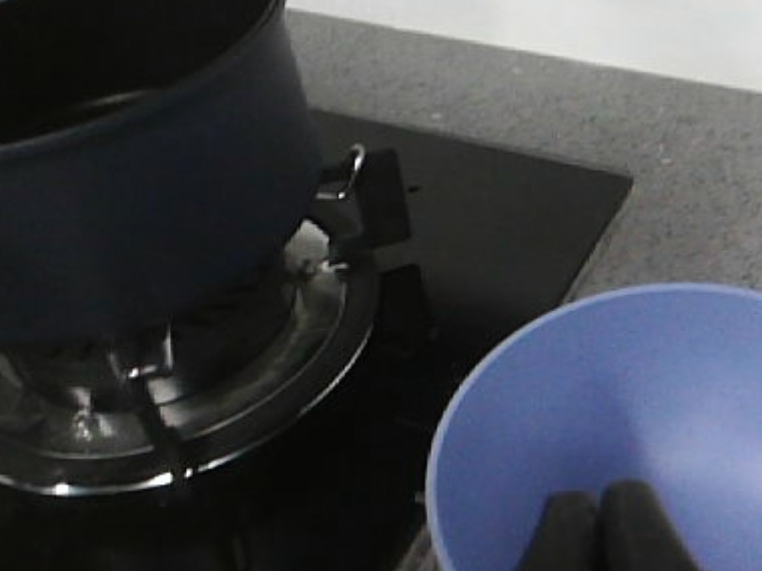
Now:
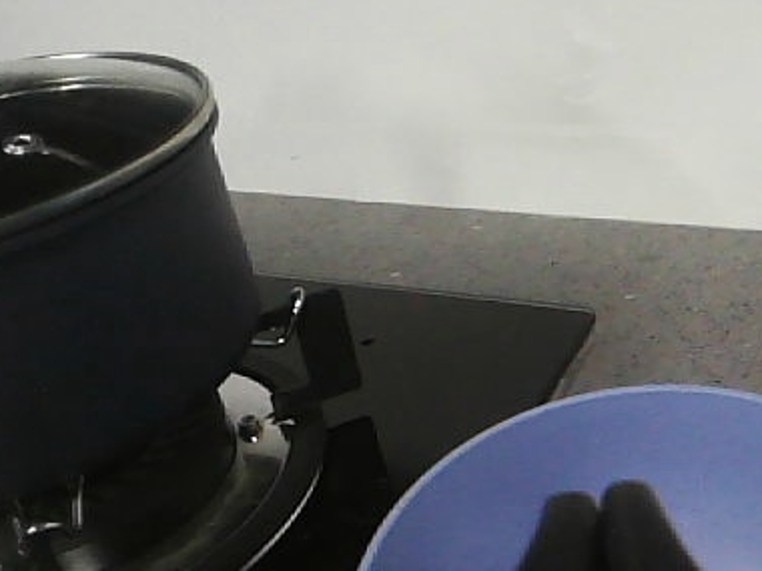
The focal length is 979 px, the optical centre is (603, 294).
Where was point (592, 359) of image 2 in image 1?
[627, 224]
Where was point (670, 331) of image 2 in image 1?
[704, 201]
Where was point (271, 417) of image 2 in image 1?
[327, 260]
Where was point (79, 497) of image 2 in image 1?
[168, 343]
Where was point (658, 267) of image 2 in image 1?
[696, 131]
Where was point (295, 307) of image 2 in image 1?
[355, 165]
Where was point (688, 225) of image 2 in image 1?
[728, 87]
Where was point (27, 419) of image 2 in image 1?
[124, 273]
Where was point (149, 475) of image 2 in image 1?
[223, 316]
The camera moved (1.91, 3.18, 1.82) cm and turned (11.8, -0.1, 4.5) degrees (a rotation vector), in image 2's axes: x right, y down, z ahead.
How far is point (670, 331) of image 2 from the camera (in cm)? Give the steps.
Match in image 1: (704, 201)
Lens distortion: small
With the camera's turn undone = (704, 201) rotated by (-11.8, 0.1, -4.5) degrees = (706, 395)
Disparity in y = 395 - 331 = 64 px
Pixels from centre = 395 - 294 = 101 px
Depth = (focal length × move down - pixels from centre × move ahead) / disparity = (979 × 3.18 - 101 × 1.82) / 64 = (3113.22 - 183.82) / 64 = 2929.4 / 64 = 45.8 cm
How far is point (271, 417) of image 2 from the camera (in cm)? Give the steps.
Match in image 1: (327, 260)
Lens distortion: small
With the camera's turn undone = (327, 260) rotated by (-11.8, 0.1, -4.5) degrees = (330, 485)
Disparity in y = 485 - 417 = 68 px
Pixels from centre = 485 - 294 = 191 px
Depth = (focal length × move down - pixels from centre × move ahead) / disparity = (979 × 3.18 - 191 × 1.82) / 68 = (3113.22 - 347.62) / 68 = 2765.6 / 68 = 40.7 cm
